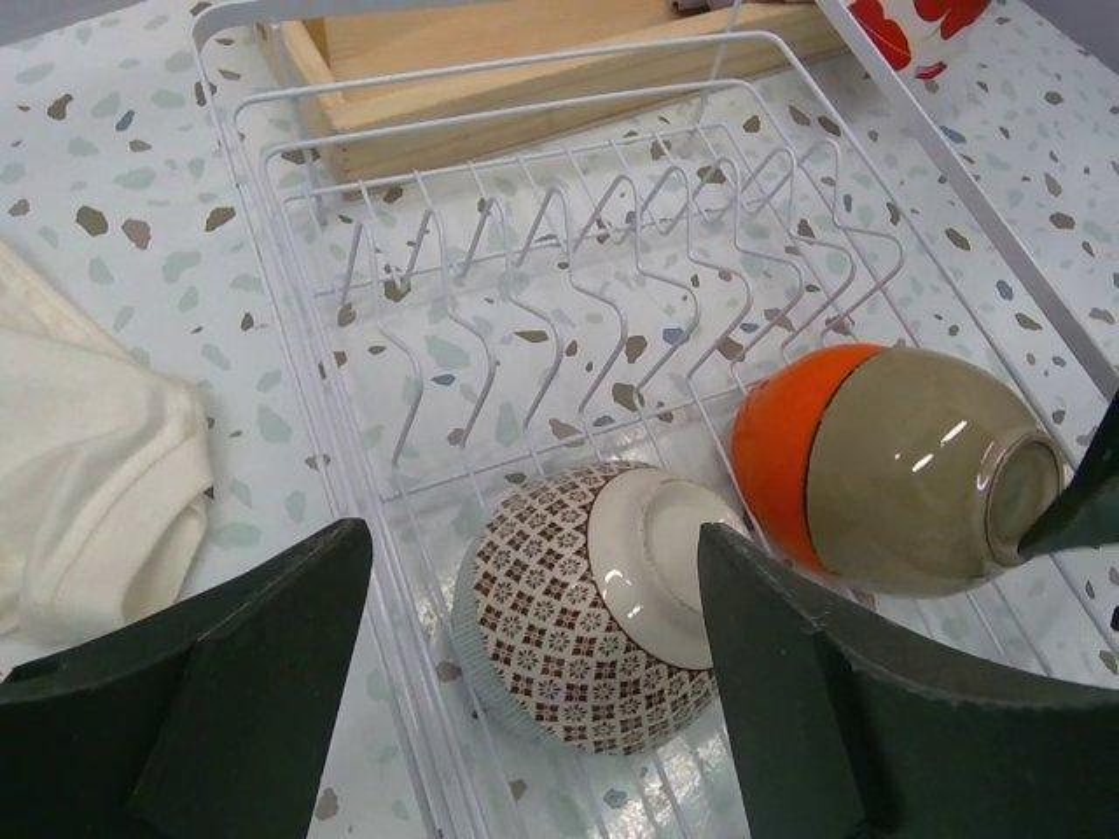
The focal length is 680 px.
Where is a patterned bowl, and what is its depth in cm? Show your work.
Position in the image: (581, 637)
Opposite edges: (566, 744), (617, 462)
Size in pixels = sqrt((617 - 566)^2 + (744 - 462)^2) = 287 px
True size ≈ 10.3 cm
Distance from the camera = focal length * true size / size in pixels = 680 * 10.3 / 287 = 24.4 cm
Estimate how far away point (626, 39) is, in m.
0.397
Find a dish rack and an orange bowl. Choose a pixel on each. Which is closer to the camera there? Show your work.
Dish rack: pixel (569, 301), depth ≈ 38.2 cm
Orange bowl: pixel (778, 418), depth ≈ 29.1 cm
Compare the depths: 29.1 < 38.2
Answer: orange bowl
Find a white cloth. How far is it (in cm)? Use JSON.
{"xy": [107, 479], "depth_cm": 26.9}
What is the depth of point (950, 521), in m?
0.255
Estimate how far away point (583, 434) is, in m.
0.349
